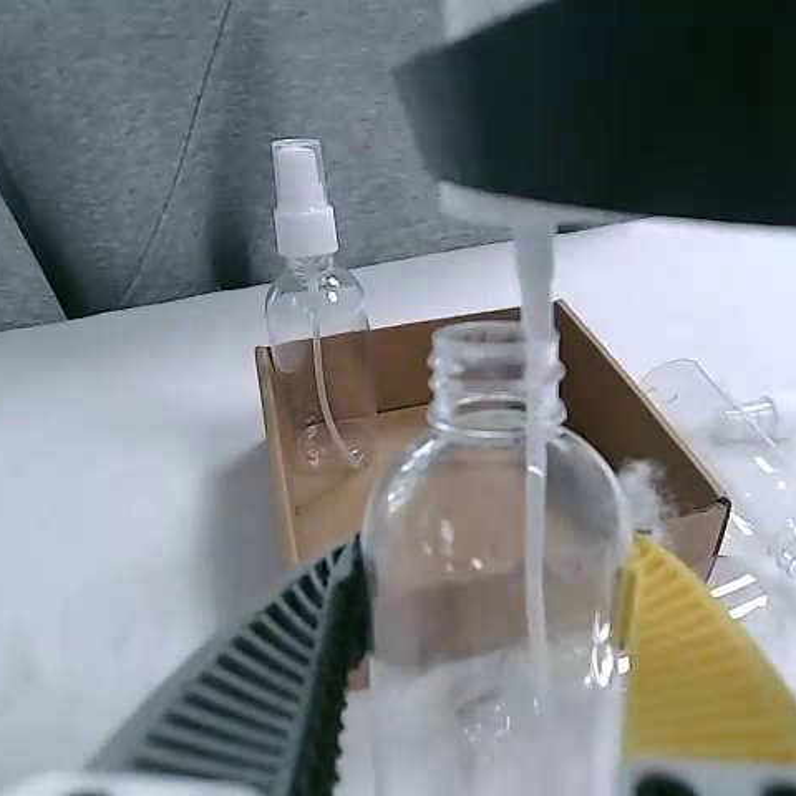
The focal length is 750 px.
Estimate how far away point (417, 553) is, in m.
0.109
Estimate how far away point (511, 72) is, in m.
0.070
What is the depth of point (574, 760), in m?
0.116
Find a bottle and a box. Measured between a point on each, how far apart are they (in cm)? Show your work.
Bottle: at (315, 302), depth ≈ 32.9 cm
Box: at (611, 413), depth ≈ 36.1 cm
Difference across the image ≈ 14.5 cm
Depth difference = 36.1 - 32.9 = 3.2 cm
Total distance = √(difference across the image² + depth difference²) = √(14.5² + 3.2²) = 14.8 cm
